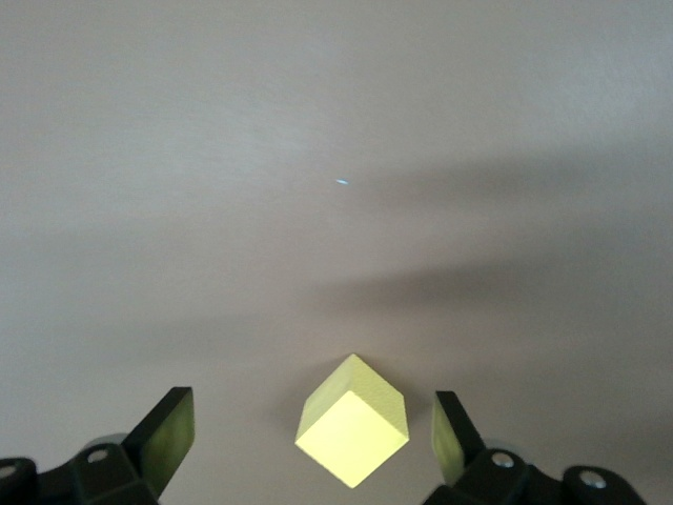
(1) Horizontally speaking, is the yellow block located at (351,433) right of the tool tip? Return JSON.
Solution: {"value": true}
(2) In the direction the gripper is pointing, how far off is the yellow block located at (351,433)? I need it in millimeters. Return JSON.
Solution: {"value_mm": 132}
